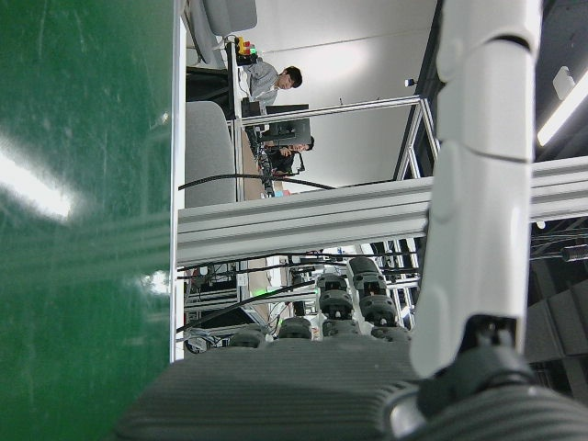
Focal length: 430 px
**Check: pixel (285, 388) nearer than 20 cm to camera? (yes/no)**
yes

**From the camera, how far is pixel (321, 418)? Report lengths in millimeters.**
70 mm

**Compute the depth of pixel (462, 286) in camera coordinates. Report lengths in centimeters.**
6.6 cm

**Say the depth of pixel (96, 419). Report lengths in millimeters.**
200 mm

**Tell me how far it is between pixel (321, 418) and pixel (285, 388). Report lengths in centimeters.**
1.0 cm

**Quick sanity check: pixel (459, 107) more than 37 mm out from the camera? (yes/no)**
yes

